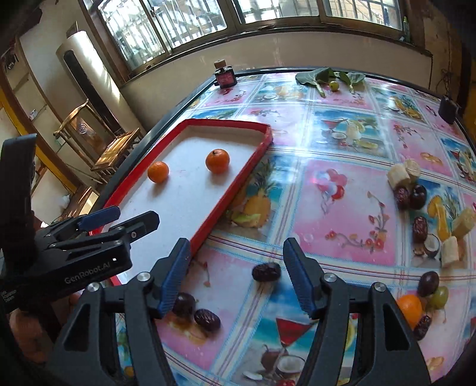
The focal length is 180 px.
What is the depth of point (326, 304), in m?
0.060
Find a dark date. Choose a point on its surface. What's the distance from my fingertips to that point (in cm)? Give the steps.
Where the fingertips would meet: pixel (237, 246), depth ≈ 12.9 cm
Dark date: pixel (266, 272), depth ≈ 14.4 cm
Ahead = object depth - fingertip depth = 14.4 - 12.9 = 1.5 cm
Right of the fingertips ≈ 2.5 cm
Down from the fingertips ≈ 2.8 cm
Straight-line distance = √(ahead² + right² + down²) = √(1.5² + 2.5² + 2.8²) = 4.0 cm
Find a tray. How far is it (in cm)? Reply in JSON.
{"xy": [235, 190], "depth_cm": 20.4}
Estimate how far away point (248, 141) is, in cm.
27.0
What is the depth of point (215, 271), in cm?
17.3
